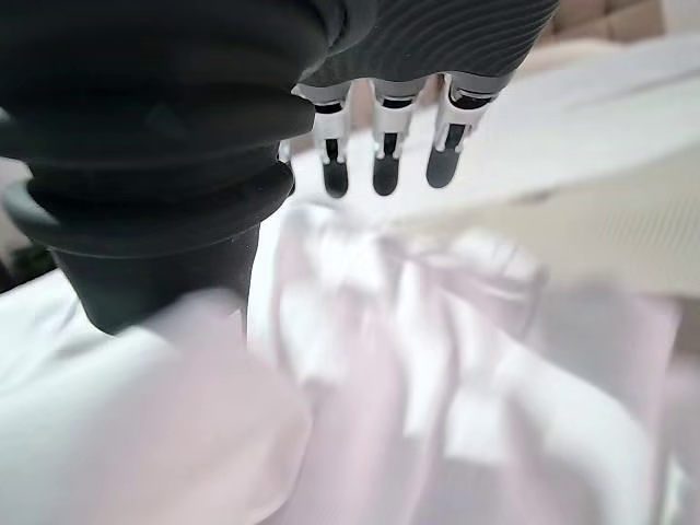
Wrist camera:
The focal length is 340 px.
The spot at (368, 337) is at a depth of 16.6 cm.
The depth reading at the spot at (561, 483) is 11.0 cm.
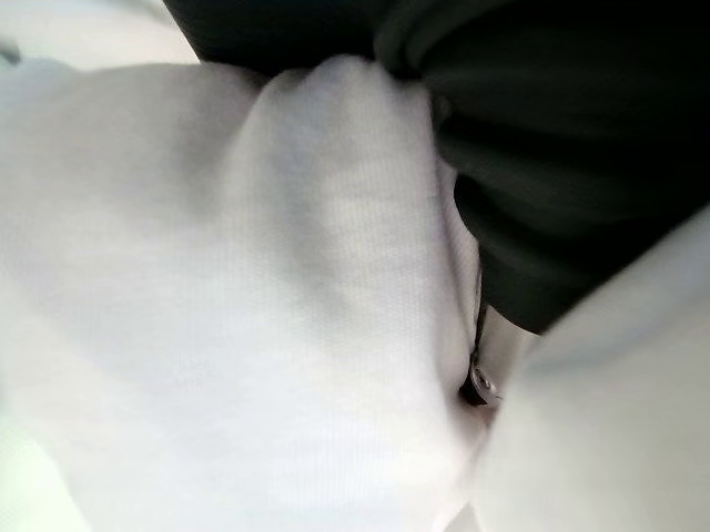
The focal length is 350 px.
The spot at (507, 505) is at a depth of 8.3 cm.
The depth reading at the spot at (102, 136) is 8.0 cm.
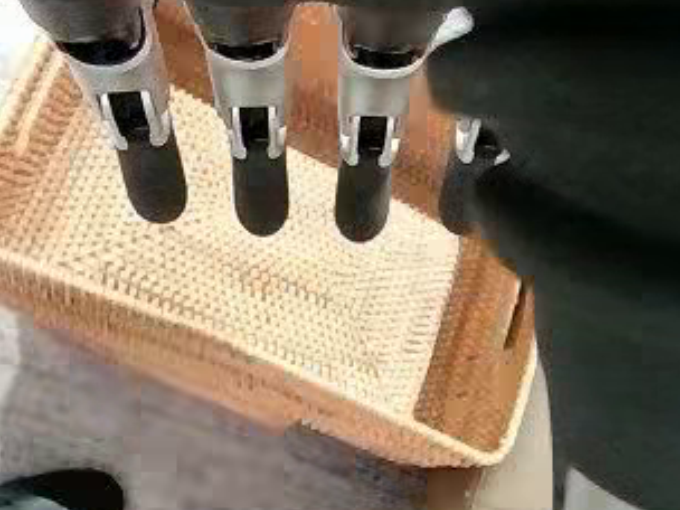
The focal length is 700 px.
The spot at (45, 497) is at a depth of 51.6 cm.
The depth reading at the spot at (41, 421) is 55.1 cm.
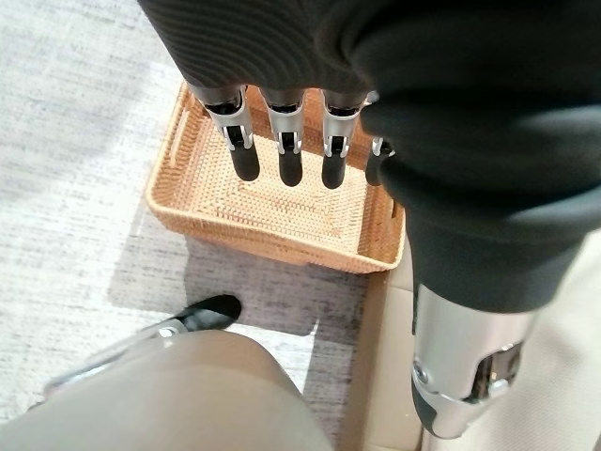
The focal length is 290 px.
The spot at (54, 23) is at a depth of 60.0 cm.
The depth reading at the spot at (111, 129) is 58.8 cm.
